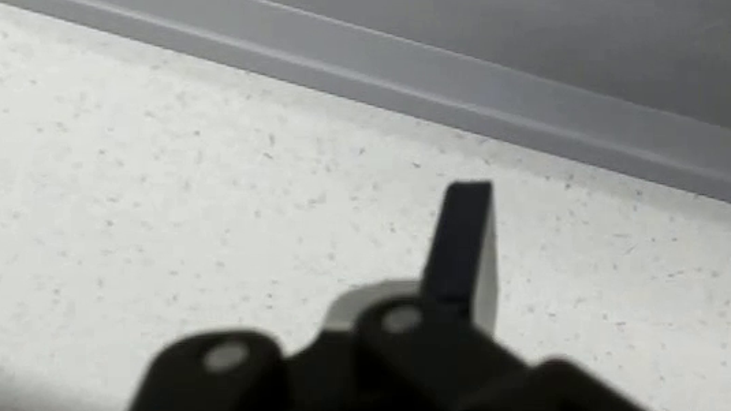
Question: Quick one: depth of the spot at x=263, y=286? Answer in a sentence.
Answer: The spot at x=263, y=286 sits about 45.6 cm away.

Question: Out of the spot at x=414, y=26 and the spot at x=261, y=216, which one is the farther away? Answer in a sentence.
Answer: The spot at x=261, y=216 is deeper.

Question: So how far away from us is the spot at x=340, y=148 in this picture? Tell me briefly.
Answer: About 39.5 cm from the camera.

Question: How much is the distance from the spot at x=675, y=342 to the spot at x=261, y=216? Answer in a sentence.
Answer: I'd say 18.0 cm.

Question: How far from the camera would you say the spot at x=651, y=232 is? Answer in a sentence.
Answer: The depth is 37.8 cm.

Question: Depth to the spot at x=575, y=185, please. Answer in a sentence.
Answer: Its depth is about 37.4 cm.

